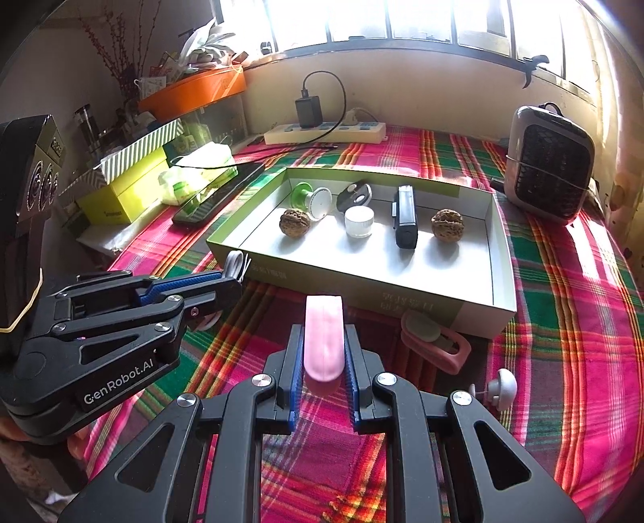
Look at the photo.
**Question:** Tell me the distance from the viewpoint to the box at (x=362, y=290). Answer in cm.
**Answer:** Its depth is about 15.4 centimeters.

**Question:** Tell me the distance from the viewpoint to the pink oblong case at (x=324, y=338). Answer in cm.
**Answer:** Its depth is about 10.4 centimeters.

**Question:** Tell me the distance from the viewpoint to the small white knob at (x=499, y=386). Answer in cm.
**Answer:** Its depth is about 9.8 centimeters.

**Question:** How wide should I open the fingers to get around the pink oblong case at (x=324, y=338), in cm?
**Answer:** 1.7 centimeters

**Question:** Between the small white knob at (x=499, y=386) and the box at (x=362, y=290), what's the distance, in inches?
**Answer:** roughly 4.1 inches

